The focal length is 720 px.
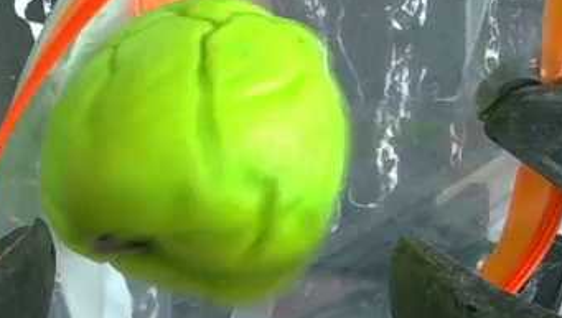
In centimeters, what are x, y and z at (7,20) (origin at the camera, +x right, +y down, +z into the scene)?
(-12.1, -6.1, 30.6)

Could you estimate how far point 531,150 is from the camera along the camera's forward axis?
5.76 inches

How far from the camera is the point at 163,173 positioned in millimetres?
133

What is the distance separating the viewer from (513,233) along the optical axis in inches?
6.69

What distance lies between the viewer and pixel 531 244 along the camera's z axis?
16.8 centimetres

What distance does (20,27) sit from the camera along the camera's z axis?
1.021 ft

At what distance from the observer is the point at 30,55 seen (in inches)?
12.47

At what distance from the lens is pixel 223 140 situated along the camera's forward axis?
13.3 centimetres

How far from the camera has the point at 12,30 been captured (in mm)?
309

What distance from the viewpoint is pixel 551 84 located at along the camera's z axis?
144 mm
